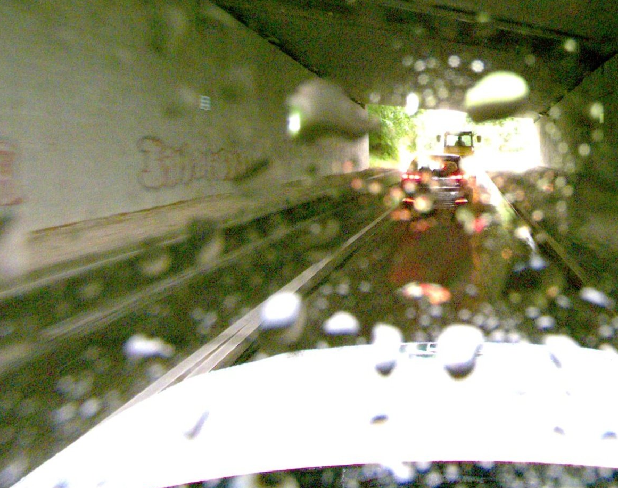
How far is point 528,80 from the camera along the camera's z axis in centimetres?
2657

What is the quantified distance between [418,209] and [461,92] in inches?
928

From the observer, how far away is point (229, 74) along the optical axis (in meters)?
17.4

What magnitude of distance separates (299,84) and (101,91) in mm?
13204

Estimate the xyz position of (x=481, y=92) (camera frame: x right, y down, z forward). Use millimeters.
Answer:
(11110, -9547, 31072)

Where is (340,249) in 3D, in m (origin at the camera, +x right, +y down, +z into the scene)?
(0.55, 0.07, 8.31)

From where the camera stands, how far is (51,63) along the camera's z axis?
35.2ft

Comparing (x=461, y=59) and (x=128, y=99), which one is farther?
(x=461, y=59)

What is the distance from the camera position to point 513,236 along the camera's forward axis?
8802mm

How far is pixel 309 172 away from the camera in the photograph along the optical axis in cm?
2568

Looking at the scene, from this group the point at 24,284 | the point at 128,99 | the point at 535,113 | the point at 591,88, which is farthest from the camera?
the point at 535,113

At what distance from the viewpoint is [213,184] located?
16.8 meters

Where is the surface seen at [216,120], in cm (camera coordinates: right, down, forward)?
(-275, -382, 1675)

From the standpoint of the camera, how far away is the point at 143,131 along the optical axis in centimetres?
1341

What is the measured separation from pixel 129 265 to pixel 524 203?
9492mm

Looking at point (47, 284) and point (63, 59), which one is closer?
point (47, 284)

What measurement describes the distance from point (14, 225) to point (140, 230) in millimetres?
1886

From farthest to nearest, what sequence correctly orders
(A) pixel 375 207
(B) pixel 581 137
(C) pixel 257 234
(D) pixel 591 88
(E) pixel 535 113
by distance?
(E) pixel 535 113
(B) pixel 581 137
(D) pixel 591 88
(A) pixel 375 207
(C) pixel 257 234

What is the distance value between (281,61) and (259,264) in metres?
16.1

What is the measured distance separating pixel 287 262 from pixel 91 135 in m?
6.47

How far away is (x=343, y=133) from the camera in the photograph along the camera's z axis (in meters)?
32.1

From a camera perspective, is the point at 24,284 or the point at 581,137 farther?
the point at 581,137

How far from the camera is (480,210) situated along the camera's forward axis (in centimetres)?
1263
